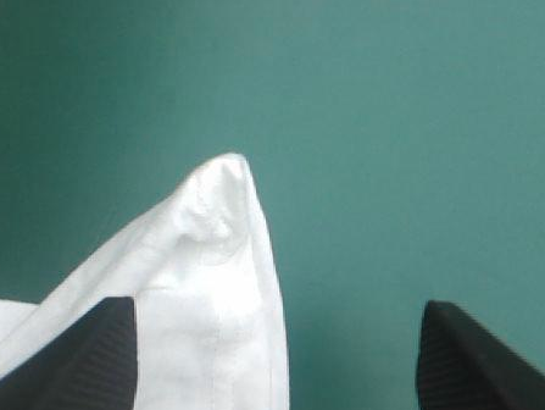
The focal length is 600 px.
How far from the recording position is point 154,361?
0.20 metres

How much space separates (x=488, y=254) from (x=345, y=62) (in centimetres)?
9.0

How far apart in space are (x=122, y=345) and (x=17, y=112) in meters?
0.14

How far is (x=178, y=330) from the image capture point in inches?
8.12

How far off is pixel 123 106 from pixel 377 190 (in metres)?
0.10

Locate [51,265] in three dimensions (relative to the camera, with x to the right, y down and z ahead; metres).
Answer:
(-0.078, 0.021, 0.216)

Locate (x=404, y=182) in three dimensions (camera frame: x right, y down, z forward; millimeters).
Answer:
(50, -9, 228)

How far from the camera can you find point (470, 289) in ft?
0.73

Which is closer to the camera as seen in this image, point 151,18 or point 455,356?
point 455,356

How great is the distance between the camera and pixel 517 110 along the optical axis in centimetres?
23.5

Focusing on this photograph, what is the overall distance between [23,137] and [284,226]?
102mm

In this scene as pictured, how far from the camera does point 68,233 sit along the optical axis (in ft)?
0.71

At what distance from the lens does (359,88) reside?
233 mm

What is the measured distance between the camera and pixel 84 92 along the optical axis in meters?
0.23

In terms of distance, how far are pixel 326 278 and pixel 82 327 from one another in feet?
0.42

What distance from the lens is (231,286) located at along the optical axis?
21.3 cm

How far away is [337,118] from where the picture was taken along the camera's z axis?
0.756 feet

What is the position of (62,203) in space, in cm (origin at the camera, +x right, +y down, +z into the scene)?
(-7.6, -0.1, 22.0)

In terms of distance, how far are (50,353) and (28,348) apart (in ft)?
0.39

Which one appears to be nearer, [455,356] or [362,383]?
[455,356]

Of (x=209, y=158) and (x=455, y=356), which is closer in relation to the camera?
(x=455, y=356)
